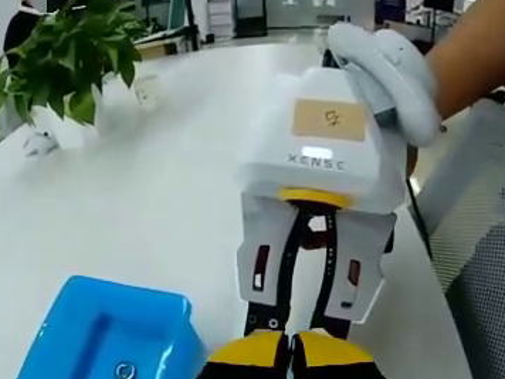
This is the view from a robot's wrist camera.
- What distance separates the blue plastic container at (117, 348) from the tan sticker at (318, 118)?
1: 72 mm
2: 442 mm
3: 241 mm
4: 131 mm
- 3
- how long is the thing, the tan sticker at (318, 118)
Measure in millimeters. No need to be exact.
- 26 mm
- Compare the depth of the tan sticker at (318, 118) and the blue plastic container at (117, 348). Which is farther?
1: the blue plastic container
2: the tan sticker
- 1
